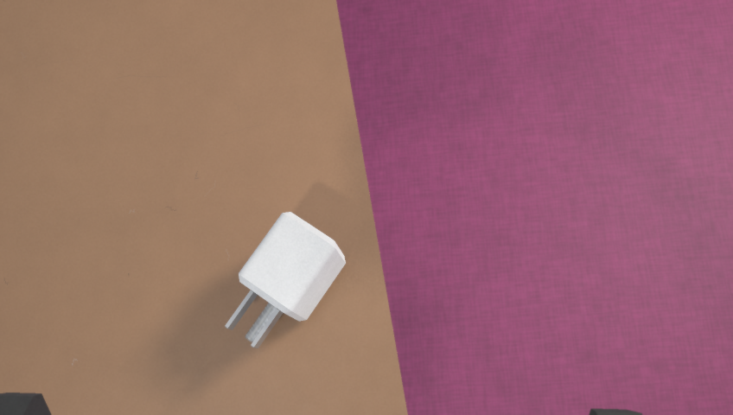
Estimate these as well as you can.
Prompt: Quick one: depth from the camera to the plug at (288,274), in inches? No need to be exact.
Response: 9 in

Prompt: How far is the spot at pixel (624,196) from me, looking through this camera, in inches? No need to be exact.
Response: 42 in

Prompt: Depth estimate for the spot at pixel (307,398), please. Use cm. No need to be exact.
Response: 26 cm

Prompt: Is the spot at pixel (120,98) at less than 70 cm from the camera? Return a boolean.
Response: True

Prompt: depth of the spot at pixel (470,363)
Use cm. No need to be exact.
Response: 102 cm

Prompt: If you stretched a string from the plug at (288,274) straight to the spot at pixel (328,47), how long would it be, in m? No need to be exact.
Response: 0.12 m

